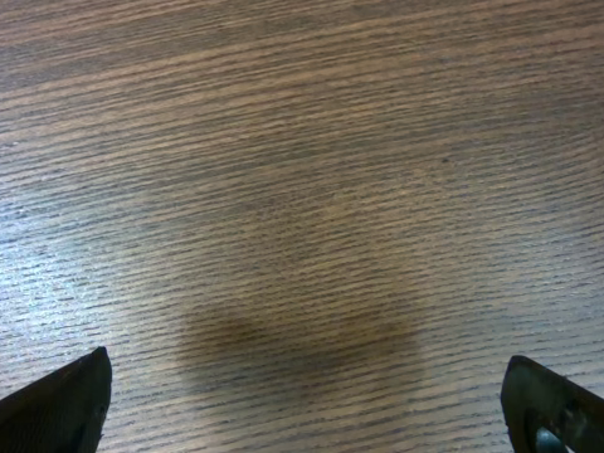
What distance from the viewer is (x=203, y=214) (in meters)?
0.122

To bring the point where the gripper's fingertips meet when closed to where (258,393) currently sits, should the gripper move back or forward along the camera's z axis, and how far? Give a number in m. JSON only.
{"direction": "forward", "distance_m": 0.025}

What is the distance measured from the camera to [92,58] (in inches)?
4.91

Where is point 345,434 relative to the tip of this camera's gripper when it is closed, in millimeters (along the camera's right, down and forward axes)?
(12, 26, 24)

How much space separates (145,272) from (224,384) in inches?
1.60

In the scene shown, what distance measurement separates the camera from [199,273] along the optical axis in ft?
0.399

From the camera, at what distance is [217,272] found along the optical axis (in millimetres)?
122

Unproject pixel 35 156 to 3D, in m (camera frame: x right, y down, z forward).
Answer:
(-0.081, -0.021, 0.123)

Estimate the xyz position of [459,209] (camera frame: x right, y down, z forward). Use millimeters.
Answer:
(48, -5, 122)

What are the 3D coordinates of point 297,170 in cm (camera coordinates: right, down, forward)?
(-0.1, -1.7, 12.3)

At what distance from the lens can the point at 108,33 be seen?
0.125 meters

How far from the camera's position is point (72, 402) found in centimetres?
8.0

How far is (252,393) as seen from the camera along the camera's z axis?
12.0 cm

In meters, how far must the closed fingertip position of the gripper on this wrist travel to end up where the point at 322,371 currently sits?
0.027

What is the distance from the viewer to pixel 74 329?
12.1cm

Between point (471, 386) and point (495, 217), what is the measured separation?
2.01 inches

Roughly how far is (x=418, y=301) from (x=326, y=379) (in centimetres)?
3.6

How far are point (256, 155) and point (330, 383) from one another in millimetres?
71

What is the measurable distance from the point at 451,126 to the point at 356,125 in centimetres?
2.9

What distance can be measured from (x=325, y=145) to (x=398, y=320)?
0.186ft

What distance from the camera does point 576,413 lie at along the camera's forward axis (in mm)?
69

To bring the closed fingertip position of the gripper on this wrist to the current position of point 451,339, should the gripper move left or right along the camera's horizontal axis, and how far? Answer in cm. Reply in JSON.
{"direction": "right", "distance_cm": 4.3}
